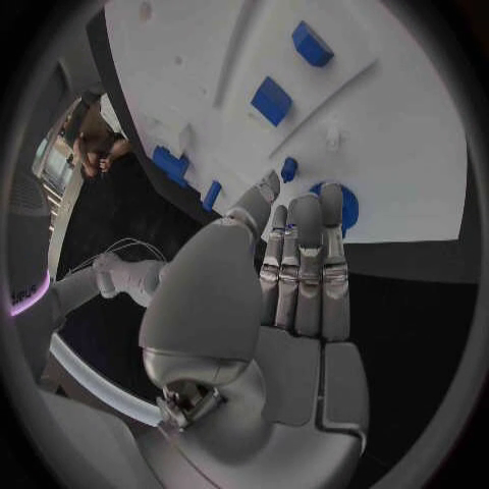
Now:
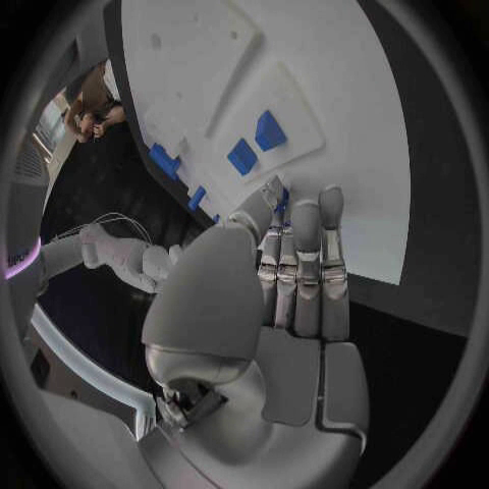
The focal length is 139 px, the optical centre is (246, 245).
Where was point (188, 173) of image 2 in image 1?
[198, 173]
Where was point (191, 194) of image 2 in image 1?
[203, 197]
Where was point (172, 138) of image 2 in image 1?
[174, 125]
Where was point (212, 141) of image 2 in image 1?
[223, 109]
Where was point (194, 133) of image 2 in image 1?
[199, 110]
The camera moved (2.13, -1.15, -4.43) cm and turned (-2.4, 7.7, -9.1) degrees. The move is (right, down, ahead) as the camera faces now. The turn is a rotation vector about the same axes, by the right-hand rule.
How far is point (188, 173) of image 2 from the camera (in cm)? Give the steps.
Same point in image 1: (198, 173)
Lens distortion: too large to triangulate
Depth ≈ 25.9 cm
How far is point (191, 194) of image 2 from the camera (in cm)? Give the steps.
Same point in image 1: (203, 197)
Lens distortion: too large to triangulate
Depth ≈ 32.0 cm
